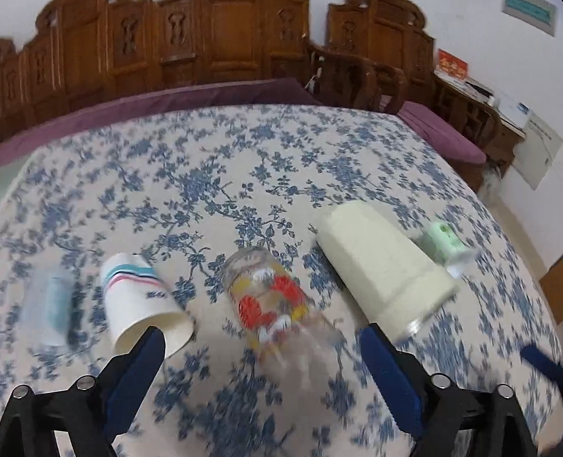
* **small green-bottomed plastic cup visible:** true
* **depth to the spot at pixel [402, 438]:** 16.4 cm
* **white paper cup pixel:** [140, 303]
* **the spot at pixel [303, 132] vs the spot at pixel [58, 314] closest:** the spot at pixel [58, 314]
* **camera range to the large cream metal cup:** 20.2 cm
